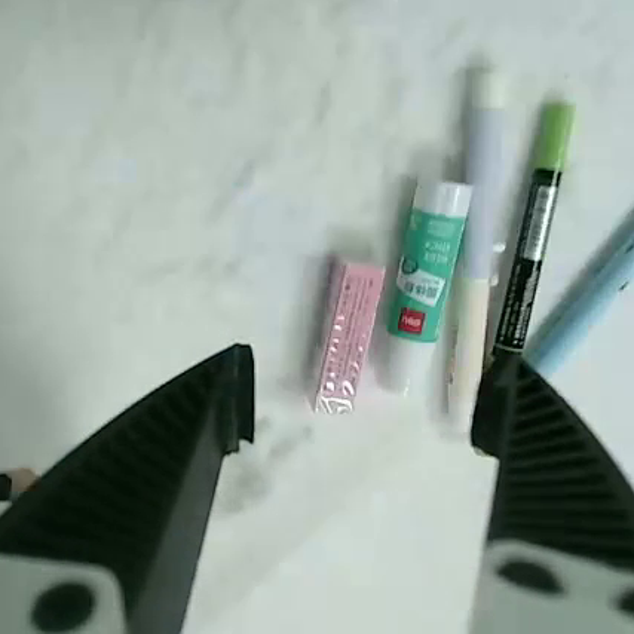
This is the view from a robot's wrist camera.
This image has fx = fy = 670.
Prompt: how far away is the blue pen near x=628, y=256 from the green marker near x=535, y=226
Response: Close to 44 mm.

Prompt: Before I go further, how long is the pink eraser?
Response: I'd put the pink eraser at 61 mm.

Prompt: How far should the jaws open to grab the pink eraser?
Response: 19 mm or so.

